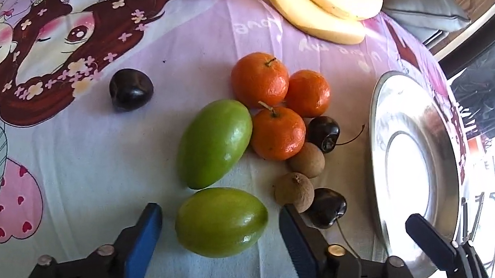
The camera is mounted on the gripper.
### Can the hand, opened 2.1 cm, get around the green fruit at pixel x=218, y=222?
no

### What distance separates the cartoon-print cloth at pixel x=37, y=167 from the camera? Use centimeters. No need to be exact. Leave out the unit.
11

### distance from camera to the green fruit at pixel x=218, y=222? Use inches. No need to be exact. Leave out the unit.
4

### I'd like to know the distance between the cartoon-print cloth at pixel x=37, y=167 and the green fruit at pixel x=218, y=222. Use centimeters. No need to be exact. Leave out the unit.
13

